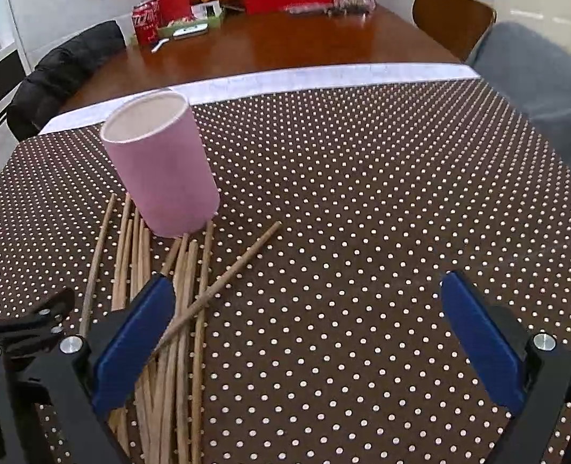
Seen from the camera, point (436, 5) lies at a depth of 74.5 cm.
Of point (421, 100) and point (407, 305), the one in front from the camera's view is point (407, 305).
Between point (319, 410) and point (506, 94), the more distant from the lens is point (506, 94).
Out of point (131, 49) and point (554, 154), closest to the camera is point (554, 154).
